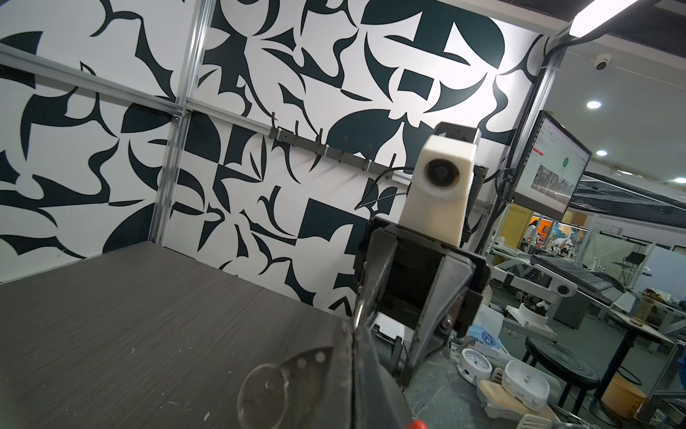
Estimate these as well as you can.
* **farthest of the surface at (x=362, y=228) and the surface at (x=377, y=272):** The surface at (x=362, y=228)
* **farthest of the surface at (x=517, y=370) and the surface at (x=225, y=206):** The surface at (x=225, y=206)
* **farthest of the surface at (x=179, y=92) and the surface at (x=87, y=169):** The surface at (x=179, y=92)
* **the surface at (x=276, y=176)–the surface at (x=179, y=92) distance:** 15.3 inches
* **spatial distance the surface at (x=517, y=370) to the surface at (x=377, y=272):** 27.9 inches
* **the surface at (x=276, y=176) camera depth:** 31.1 inches
